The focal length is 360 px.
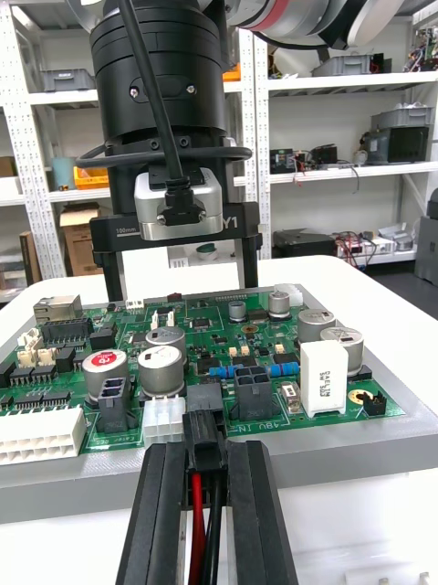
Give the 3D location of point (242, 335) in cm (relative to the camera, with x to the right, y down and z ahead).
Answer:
(1.5, 2.5, 20.2)

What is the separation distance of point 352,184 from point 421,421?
119.67 inches

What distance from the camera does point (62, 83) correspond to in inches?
80.59

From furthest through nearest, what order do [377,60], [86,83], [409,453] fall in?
[377,60] → [86,83] → [409,453]

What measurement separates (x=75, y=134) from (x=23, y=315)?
90.17 inches

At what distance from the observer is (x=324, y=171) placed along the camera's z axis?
2.468 meters

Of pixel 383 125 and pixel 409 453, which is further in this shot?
pixel 383 125

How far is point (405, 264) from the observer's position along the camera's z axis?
2.772m

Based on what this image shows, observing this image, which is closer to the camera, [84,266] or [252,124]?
[252,124]

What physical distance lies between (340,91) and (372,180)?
2.371ft

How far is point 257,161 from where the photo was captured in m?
2.139

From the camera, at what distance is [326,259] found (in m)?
0.906

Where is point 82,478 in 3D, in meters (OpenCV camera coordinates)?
(-0.044, 0.062, 0.118)

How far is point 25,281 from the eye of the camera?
2.593m

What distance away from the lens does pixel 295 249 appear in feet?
8.515

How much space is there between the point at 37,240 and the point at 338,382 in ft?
8.473

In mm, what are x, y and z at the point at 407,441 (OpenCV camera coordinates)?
(66, 52, 122)

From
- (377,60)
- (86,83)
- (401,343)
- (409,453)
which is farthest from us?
(377,60)

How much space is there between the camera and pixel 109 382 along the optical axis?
5.75 inches

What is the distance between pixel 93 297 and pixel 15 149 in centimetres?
192.3

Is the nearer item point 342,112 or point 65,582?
point 65,582

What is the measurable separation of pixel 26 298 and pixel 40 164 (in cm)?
178.2

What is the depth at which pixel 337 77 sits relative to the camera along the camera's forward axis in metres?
2.297
